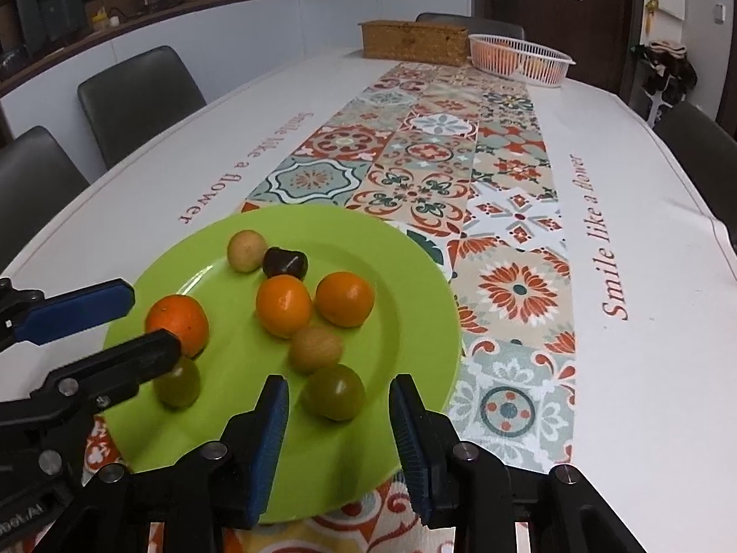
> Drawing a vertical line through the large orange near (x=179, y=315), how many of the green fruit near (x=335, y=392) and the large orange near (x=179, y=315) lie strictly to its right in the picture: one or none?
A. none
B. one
B
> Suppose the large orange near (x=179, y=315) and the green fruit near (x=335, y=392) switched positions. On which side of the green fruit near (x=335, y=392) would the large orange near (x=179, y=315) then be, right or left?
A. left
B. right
B
